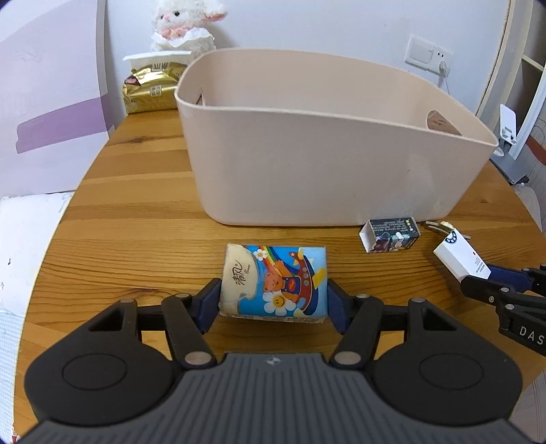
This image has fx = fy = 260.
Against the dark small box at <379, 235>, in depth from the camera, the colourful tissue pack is closer.
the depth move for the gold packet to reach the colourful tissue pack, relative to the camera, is closer
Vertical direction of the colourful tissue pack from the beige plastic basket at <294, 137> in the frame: down
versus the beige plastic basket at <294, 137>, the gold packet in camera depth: farther
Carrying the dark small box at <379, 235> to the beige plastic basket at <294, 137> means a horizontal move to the left in the frame.
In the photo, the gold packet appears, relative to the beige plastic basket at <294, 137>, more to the left.
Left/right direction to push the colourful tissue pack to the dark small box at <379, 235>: right.
